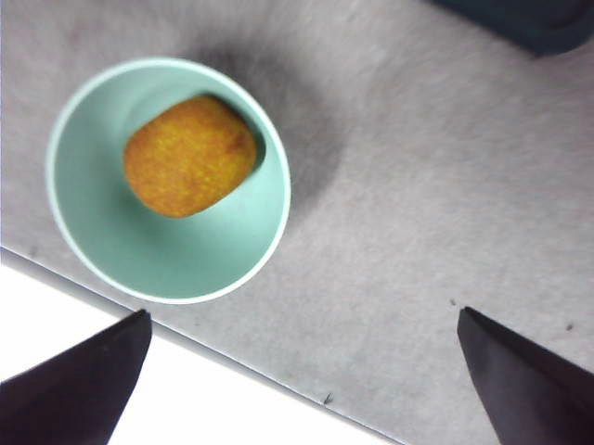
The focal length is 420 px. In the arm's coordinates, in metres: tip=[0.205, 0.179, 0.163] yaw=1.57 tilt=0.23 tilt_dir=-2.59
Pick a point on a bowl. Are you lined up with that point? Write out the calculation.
Bowl: pixel (160, 259)
Going straight down, the gripper lands at: (333, 230)
Gap right in the image ≈ -0.097 m
Gap up in the image ≈ -0.013 m
Image right, in the arm's axes = (cos(yaw), sin(yaw)) = (cos(1.57), sin(1.57)) = (0.001, 1.000)
Image up, in the arm's axes = (-sin(yaw), cos(yaw)) = (-1.000, 0.001)
Move = gap right · image right + gap up · image up = -0.097 · (0.001, 1.000) + (-0.013) · (-1.000, 0.001) = (0.013, -0.097) m
Target = tip + move = (0.205, 0.179) + (0.013, -0.097) = (0.218, 0.082) m
Distance to move = √(0.013² + (-0.097)²) = 0.098 m
Lined up (within 0.02 m)? 0.098 ≥ 0.02, so no
